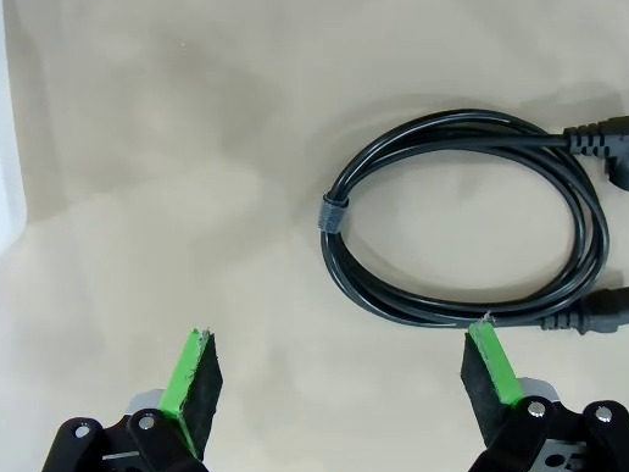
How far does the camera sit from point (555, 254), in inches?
8.2

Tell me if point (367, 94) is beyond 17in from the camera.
no

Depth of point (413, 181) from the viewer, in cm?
20.1

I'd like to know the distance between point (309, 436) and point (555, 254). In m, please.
0.184

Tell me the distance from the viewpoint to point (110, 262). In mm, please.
227

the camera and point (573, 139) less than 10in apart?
yes

